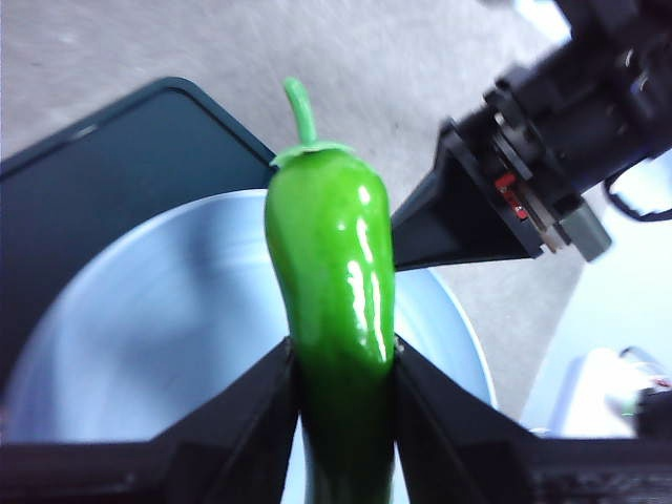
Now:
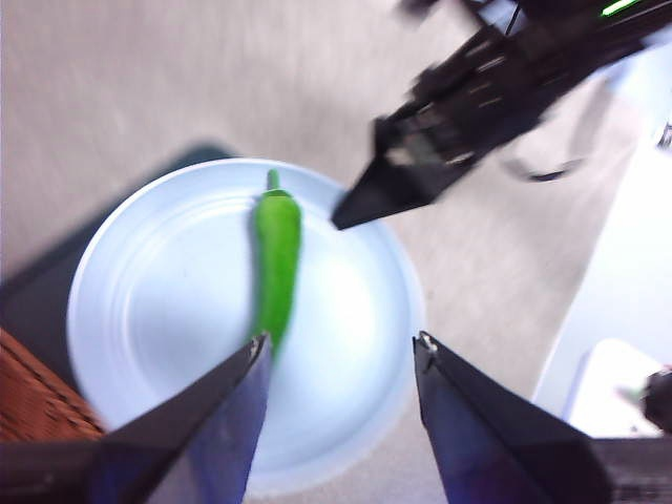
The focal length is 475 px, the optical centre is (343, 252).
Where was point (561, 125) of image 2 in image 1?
hidden
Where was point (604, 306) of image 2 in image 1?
[596, 311]
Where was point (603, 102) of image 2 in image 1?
hidden
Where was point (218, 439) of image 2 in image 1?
on the gripper
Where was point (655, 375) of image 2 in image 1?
[648, 391]
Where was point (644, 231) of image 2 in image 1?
[635, 236]
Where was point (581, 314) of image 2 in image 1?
[574, 319]
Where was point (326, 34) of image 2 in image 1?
out of view
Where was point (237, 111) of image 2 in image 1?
[215, 50]
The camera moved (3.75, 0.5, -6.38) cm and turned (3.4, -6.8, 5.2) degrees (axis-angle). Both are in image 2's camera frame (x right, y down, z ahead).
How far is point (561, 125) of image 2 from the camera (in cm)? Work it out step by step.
Same point in image 1: hidden, so can't triangulate
Depth ≈ 64.9 cm
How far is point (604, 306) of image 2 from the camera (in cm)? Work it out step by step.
Same point in image 1: (596, 311)
Lens distortion: small
Corrected for the turn = (596, 311) rotated by (-3.4, 6.8, -5.2) degrees = (682, 318)
Parallax in x = 682 - 604 = 78 px
Pixels from centre = 682 - 343 = 339 px
Depth = (focal length · move right - pixels from centre · move ahead) / parallax = (475 · 3.75 - 339 · (-6.38)) / 78 = (1781.25 - (-2162.82)) / 78 = 3944.07 / 78 = 50.6 cm
